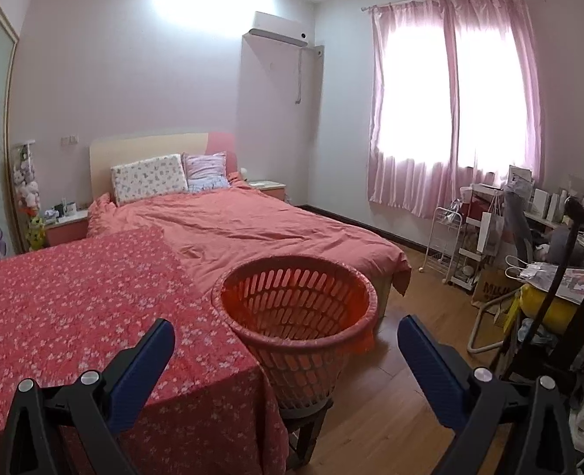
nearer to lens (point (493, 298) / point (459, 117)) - Point (493, 298).
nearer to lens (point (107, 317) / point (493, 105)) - Point (107, 317).
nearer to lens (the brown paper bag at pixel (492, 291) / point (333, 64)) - The brown paper bag at pixel (492, 291).
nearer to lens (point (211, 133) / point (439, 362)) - Point (439, 362).
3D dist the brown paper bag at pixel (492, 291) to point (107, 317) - 6.5 feet.
